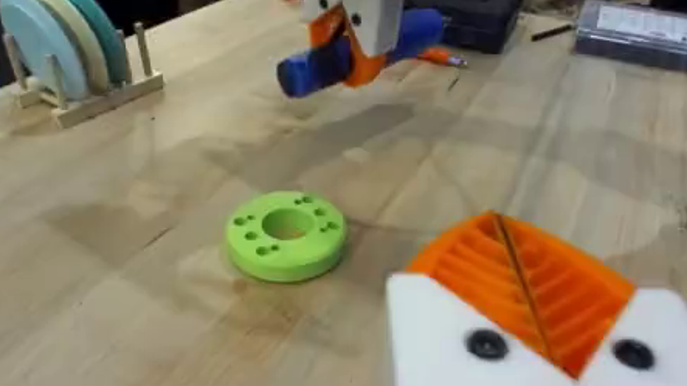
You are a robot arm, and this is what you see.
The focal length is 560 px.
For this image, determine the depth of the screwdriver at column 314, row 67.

48.3 cm.

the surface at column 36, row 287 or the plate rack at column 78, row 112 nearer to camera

That would be the surface at column 36, row 287.

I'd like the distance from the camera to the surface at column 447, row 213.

Maybe 47.6 cm.

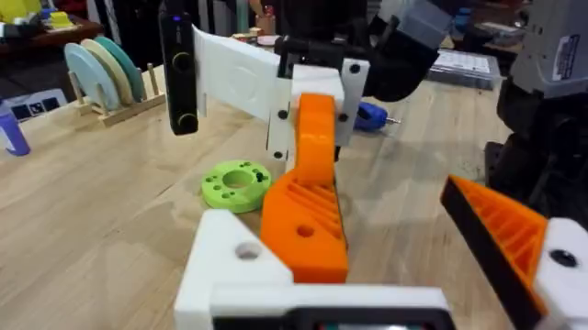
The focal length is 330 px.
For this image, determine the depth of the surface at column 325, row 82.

21.6 cm.

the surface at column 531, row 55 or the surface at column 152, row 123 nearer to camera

That would be the surface at column 531, row 55.

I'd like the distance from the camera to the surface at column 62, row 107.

Maybe 59.2 cm.

